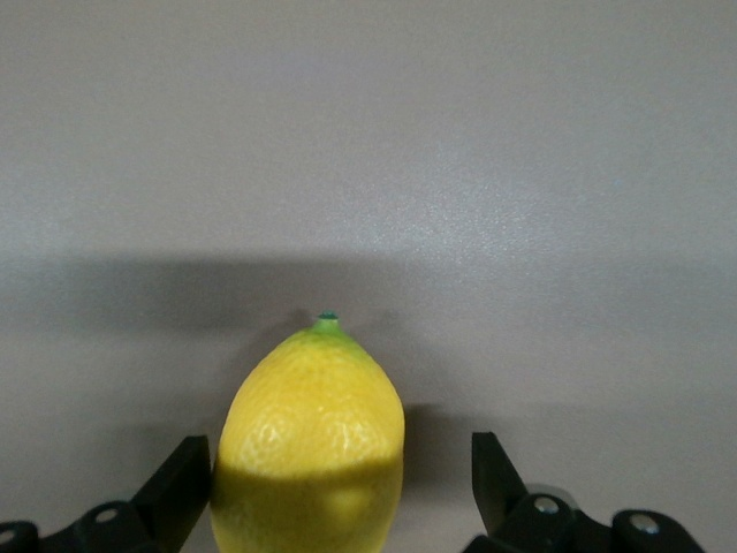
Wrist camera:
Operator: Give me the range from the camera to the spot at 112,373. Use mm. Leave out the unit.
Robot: 173
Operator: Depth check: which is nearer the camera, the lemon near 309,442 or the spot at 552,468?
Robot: lemon near 309,442
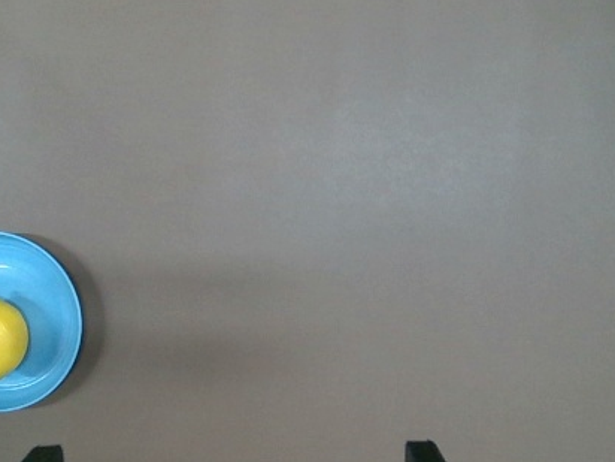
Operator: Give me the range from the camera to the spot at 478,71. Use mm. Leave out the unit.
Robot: 628
